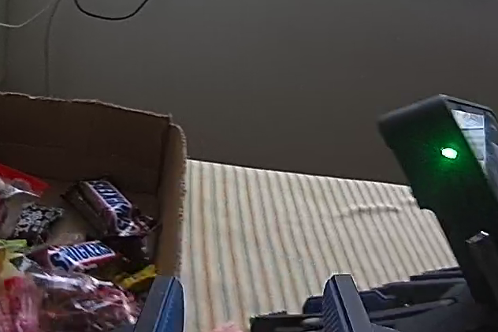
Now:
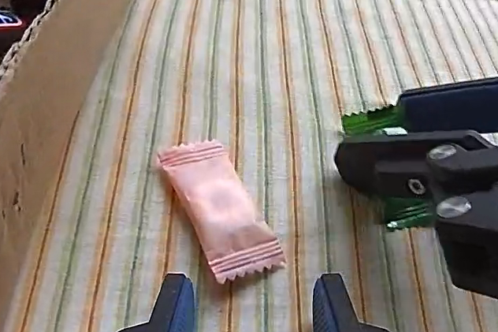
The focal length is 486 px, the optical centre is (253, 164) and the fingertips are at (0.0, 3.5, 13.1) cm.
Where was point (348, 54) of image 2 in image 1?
[300, 268]
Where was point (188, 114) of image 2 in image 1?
[215, 312]
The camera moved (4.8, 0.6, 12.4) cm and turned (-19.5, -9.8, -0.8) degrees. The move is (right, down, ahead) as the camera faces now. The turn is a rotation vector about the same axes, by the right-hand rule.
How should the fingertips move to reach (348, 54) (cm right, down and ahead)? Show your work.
Same point in image 1: (300, 268)
Lens distortion: too large to triangulate
Depth ≈ 19.6 cm
Right of the camera ≈ 3.9 cm
Down from the camera ≈ -4.6 cm
From the fingertips = (right, down, depth) - fingertips = (3.9, -4.6, 19.6) - (0.0, 3.5, 13.1) = (3.9, -8.1, 6.5) cm
Is that point where the fingertips would close? no
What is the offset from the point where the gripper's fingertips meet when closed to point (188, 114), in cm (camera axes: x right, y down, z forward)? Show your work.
Same point in image 1: (215, 312)
Lens distortion: small
Without the rotation = (215, 312) rotated by (19.5, 9.8, 0.8) degrees = (298, 142)
Parallax in x = 298 - 188 = 110 px
Pixels from centre = 298 - 253 = 45 px
Depth = (focal length · move right - pixels from centre · move ahead) / parallax = (486 · 4.8 - 45 · 12.4) / 110 = (2332.8 - 558) / 110 = 1774.8 / 110 = 16.1 cm
Right of the camera = (x - centre x) · depth / focal length = (188 - 253) · 16.1 / 486 = -2.2 cm
Down from the camera = (y - centre y) · depth / focal length = (114 - 164) · 16.1 / 486 = -1.7 cm
From the fingertips = (right, down, depth) - fingertips = (-2.2, -1.7, 16.1) - (0.0, 3.5, 13.1) = (-2.2, -5.2, 3.0) cm
Is that point where the fingertips would close? no
